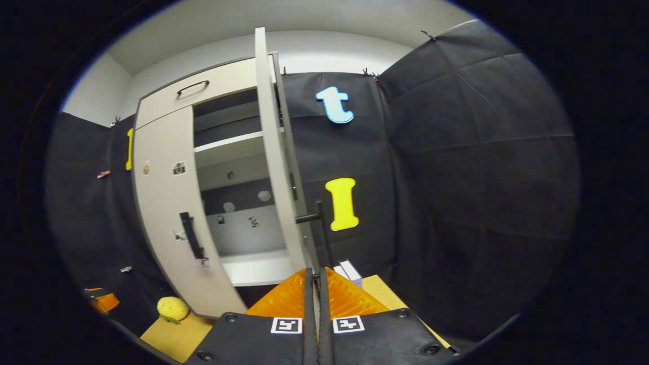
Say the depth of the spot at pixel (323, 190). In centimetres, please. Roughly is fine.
90
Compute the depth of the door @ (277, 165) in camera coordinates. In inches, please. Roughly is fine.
7
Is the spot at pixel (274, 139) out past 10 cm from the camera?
Yep.
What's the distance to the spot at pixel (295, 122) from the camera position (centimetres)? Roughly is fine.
87
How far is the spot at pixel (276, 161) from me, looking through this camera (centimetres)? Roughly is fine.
17
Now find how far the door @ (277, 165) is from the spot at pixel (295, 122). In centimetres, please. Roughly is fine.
78
